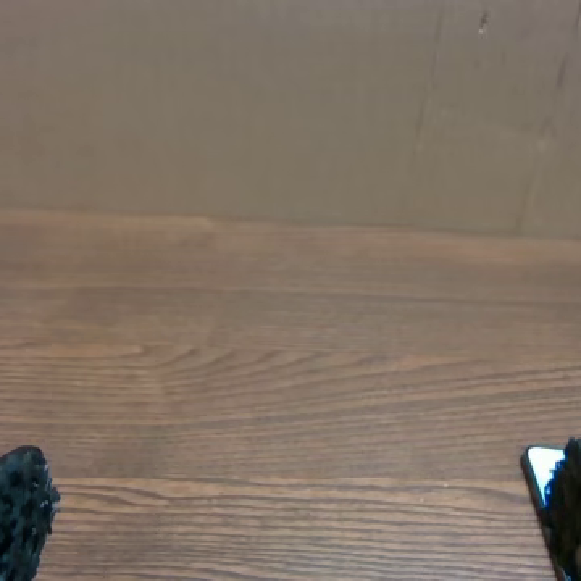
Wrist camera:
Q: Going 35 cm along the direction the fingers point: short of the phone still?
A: no
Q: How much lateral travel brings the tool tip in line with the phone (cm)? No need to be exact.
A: right: 14 cm
